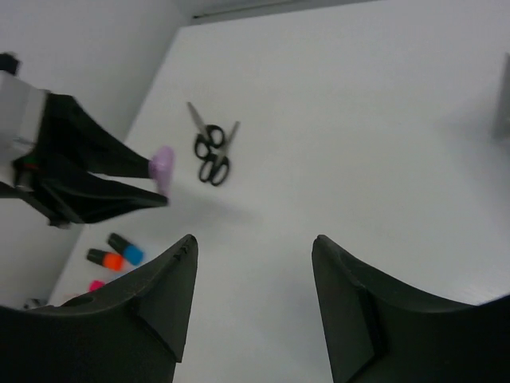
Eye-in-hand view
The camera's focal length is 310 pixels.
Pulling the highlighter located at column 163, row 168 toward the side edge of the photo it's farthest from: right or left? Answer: right
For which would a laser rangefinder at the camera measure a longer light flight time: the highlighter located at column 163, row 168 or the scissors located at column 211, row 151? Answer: the scissors
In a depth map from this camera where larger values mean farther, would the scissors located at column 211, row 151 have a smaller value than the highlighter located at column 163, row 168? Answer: no
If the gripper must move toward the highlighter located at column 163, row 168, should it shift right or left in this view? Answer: left
